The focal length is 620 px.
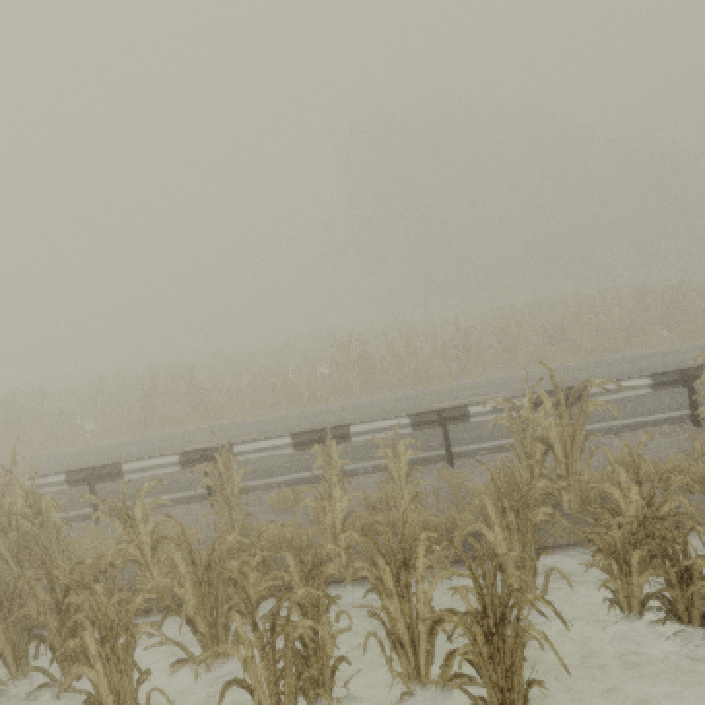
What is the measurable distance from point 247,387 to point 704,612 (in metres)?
17.4

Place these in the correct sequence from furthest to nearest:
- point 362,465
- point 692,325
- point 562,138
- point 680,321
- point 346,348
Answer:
point 562,138, point 680,321, point 692,325, point 346,348, point 362,465

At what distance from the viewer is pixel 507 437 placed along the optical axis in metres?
11.6

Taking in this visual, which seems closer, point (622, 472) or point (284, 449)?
point (622, 472)

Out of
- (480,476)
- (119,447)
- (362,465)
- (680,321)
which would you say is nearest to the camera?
(480,476)

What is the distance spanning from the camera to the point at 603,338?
71.3ft

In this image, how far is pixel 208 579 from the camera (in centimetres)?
607

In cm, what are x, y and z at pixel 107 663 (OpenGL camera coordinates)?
(-203, -255, -494)

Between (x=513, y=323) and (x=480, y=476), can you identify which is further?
(x=513, y=323)

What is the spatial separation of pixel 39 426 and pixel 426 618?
1865cm

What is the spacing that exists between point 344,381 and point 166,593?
569 inches

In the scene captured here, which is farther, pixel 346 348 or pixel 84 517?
pixel 346 348

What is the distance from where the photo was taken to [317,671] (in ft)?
17.6

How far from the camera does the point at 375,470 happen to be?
1094 cm

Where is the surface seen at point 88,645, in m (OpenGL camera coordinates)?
(-2.32, -2.56, -5.21)

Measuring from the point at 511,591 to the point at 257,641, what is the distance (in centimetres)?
186

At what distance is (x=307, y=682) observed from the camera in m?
5.32

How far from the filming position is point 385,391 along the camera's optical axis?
1991 centimetres

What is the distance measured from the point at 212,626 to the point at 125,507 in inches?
60.0

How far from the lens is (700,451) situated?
9.14 m
